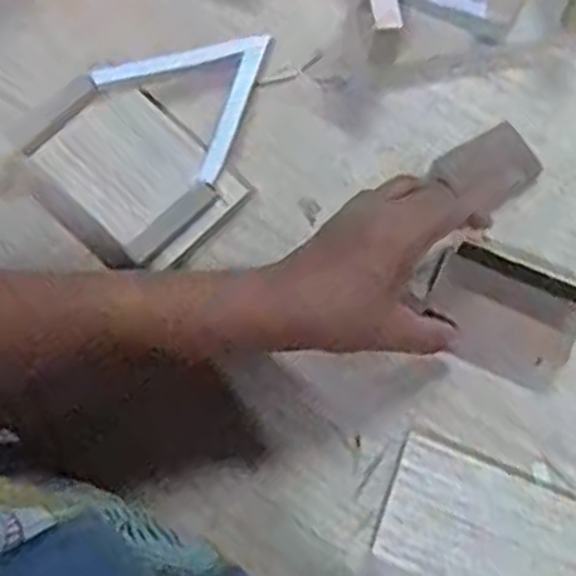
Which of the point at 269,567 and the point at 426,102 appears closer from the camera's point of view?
the point at 269,567

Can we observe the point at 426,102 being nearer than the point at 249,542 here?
No

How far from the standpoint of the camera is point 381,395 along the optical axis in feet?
1.558

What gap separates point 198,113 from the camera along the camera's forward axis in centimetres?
53.2

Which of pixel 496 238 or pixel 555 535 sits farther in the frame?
pixel 496 238

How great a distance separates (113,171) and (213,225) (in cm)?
7.9

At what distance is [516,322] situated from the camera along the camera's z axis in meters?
0.473

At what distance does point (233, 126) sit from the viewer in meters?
0.507

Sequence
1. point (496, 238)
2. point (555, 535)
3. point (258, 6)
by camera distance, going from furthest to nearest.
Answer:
1. point (258, 6)
2. point (496, 238)
3. point (555, 535)

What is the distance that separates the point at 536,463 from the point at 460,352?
0.245 feet

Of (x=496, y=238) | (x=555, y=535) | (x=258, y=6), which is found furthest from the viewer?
(x=258, y=6)

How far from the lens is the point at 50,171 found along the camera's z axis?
512mm

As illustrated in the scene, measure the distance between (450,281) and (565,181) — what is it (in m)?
0.117

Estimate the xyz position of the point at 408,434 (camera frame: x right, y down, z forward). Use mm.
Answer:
(70, 83, 468)

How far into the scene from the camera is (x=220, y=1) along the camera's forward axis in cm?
55.2

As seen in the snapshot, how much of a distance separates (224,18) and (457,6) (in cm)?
16.6

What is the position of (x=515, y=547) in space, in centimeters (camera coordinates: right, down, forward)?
(12.5, 14.0, 44.8)

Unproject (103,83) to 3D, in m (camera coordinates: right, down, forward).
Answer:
(-0.121, -0.135, 0.511)

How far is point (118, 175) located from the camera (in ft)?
1.699

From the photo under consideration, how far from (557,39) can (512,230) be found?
0.485 feet

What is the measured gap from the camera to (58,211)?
0.513m

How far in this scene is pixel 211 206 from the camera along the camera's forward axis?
49.2cm

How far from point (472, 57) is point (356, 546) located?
1.056ft
